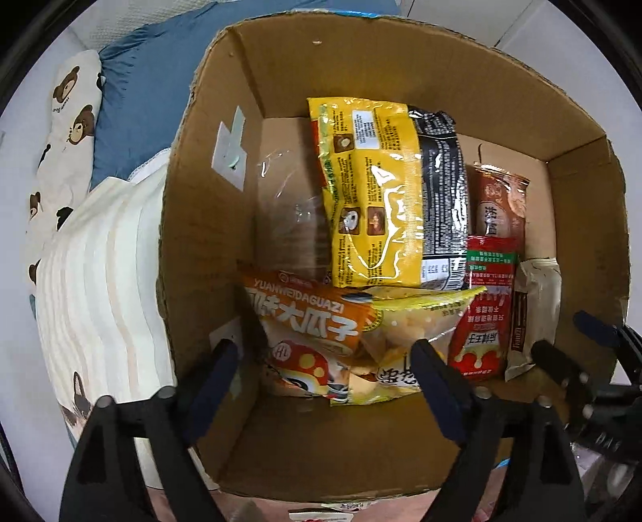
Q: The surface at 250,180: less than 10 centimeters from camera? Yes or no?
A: No.
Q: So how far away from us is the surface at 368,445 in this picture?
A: ~12.7 centimeters.
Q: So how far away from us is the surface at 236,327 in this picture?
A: ~14.7 centimeters.
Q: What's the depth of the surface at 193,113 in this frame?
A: ~8.3 centimeters.
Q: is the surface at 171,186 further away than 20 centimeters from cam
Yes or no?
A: No.
